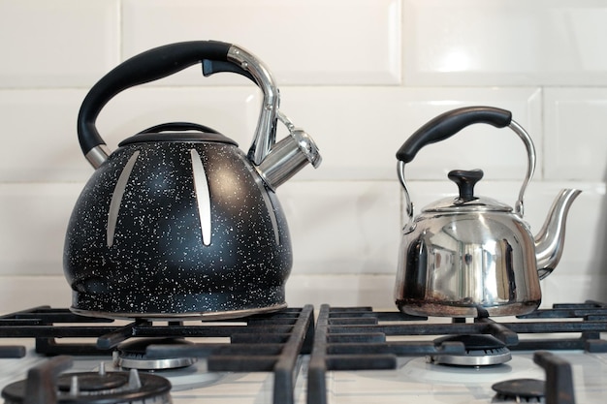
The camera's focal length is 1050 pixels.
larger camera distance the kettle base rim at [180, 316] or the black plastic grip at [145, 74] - the black plastic grip
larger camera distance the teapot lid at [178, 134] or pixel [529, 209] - pixel [529, 209]
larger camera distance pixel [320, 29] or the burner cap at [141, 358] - pixel [320, 29]
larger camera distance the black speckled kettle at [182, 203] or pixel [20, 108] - pixel [20, 108]
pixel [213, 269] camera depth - 34.1 inches
